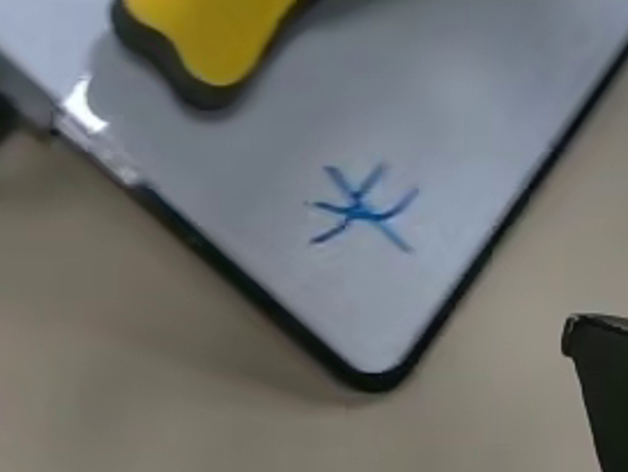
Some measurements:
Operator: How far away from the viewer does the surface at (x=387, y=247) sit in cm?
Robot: 21.8 cm
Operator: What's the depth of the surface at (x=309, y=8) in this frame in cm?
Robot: 21.7 cm
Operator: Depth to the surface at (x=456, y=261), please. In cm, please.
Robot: 22.3 cm
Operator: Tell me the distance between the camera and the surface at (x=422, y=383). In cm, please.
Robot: 22.4 cm
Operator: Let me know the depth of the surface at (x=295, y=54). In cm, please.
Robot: 22.5 cm
